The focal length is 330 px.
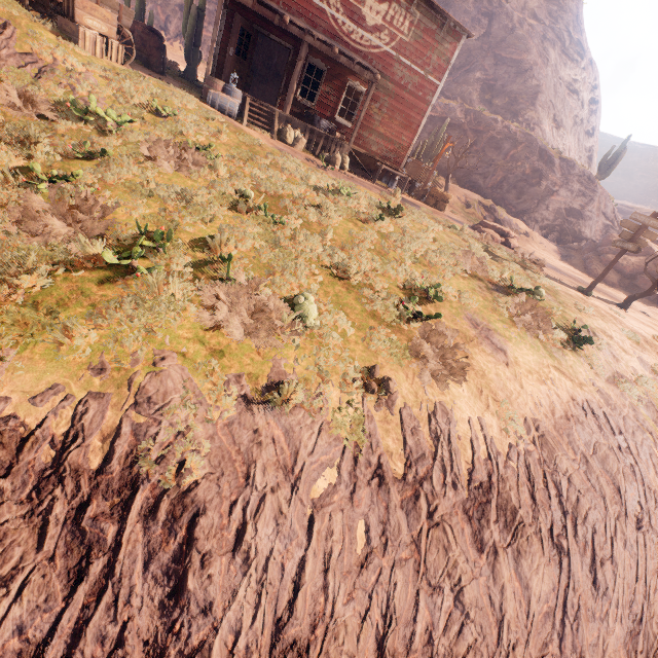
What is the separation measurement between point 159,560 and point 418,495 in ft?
10.8

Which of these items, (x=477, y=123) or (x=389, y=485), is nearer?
(x=389, y=485)

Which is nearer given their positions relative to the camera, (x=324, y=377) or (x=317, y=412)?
(x=317, y=412)

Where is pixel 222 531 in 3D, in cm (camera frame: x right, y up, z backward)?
(-118, -224, -365)

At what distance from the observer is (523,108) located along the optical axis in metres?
36.2

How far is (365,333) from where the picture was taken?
19.5ft

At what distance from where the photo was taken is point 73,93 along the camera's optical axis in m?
7.96

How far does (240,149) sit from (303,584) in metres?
10.0

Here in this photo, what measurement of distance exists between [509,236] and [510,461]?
48.5 feet

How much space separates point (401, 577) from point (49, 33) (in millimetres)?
14220

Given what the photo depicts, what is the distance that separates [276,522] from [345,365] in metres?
2.33

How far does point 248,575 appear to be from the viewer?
3682 mm

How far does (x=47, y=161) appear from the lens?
20.1 ft

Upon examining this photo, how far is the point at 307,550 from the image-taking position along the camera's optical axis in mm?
3963

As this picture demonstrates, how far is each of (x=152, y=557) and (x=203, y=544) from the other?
48 cm

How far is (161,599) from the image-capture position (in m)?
3.32

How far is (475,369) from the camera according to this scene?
6602 mm

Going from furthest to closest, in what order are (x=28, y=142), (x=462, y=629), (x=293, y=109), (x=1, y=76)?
(x=293, y=109) > (x=1, y=76) > (x=28, y=142) > (x=462, y=629)

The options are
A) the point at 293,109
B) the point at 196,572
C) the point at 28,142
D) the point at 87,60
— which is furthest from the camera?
the point at 293,109

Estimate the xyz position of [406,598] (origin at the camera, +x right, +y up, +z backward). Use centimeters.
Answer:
(101, -353, -430)

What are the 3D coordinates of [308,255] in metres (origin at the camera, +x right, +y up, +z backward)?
(-0.43, 1.56, -6.98)

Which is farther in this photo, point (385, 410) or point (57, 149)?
point (57, 149)

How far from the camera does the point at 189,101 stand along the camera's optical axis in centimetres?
1000
